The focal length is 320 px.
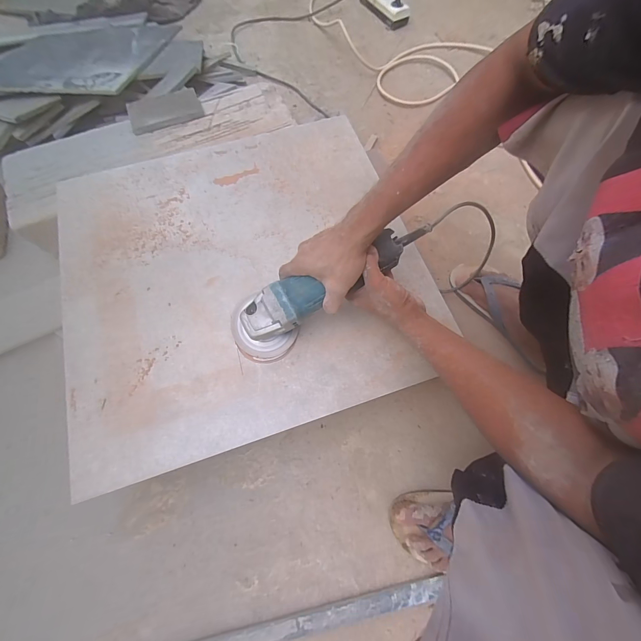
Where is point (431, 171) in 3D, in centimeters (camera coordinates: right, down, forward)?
(12.4, -16.6, 35.9)

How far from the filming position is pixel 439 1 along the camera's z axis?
39.67 inches

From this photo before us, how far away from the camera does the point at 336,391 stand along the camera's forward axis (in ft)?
1.560

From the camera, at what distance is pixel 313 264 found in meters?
0.409

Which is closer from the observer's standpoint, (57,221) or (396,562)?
(396,562)

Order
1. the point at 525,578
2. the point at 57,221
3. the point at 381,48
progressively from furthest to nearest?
the point at 381,48, the point at 57,221, the point at 525,578

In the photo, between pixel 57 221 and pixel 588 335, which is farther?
pixel 57 221

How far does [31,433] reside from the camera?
1.841 feet

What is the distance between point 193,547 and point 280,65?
45.69 inches

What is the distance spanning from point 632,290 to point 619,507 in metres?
0.121

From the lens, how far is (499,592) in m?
0.180

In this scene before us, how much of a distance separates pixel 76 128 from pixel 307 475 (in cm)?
96.7

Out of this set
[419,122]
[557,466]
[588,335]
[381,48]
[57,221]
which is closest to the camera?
[588,335]

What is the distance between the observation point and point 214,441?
45.2 cm

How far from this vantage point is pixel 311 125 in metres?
0.676

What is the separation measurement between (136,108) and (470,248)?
774mm

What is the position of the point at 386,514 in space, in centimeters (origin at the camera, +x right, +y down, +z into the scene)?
(10.4, 30.7, 50.9)

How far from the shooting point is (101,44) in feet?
2.835

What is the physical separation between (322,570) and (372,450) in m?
0.188

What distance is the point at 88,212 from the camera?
0.602 meters

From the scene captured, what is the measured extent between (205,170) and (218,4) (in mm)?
838

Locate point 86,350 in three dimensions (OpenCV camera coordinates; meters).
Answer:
(-0.361, 0.046, 0.497)

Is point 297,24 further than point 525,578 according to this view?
Yes
